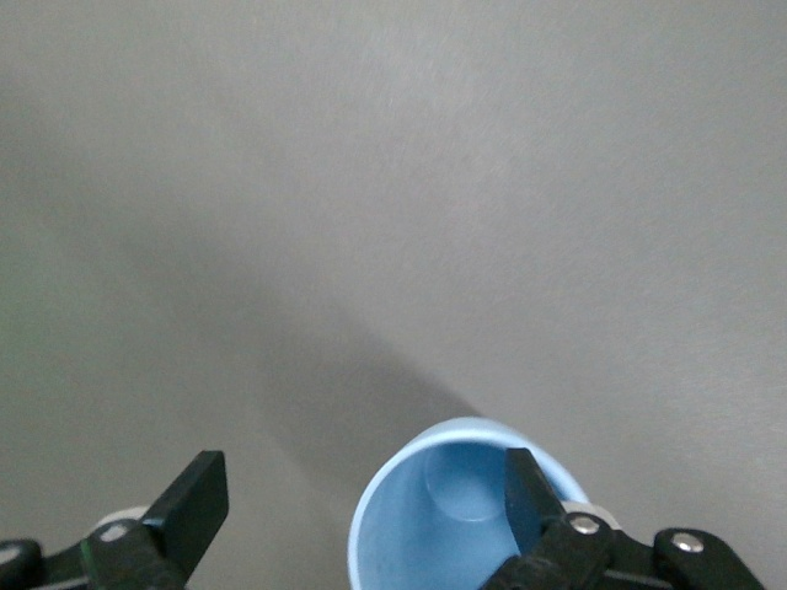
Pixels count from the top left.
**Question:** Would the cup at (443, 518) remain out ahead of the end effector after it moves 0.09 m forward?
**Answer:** nope

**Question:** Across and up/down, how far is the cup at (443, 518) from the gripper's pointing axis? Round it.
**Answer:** right by 0.03 m, then down by 0.05 m

